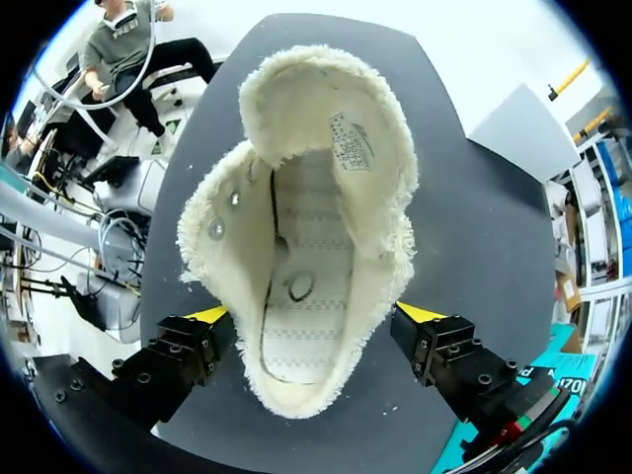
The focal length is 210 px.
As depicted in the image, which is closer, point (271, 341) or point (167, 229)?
point (271, 341)

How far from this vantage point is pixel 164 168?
0.723 meters

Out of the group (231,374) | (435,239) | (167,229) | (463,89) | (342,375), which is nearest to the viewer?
(342,375)

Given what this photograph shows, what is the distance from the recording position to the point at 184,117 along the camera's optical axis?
1025mm

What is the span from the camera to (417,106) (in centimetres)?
22.9

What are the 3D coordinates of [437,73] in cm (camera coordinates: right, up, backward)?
(23.6, 31.5, -26.6)

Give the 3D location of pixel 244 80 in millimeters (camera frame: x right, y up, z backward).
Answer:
(-99, 209, -215)

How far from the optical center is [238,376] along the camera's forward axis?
142mm

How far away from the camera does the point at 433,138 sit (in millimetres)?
218

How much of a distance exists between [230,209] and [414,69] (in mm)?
391

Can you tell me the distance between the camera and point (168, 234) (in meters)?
0.164

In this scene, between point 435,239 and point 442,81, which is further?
point 442,81

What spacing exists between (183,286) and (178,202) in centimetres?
8.2

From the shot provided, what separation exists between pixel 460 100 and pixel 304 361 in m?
0.406

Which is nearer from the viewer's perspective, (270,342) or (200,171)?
(270,342)

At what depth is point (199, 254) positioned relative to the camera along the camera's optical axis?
0.073 meters

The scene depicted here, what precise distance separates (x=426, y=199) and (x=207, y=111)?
275 millimetres

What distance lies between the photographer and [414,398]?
147 millimetres

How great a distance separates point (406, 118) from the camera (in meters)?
0.221

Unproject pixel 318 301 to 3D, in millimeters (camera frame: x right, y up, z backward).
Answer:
(1, -52, -155)

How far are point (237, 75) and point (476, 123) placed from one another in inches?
13.68

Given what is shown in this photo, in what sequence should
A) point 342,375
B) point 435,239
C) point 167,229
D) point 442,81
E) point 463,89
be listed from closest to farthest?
point 342,375 < point 167,229 < point 435,239 < point 463,89 < point 442,81

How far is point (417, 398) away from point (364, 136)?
0.777 feet
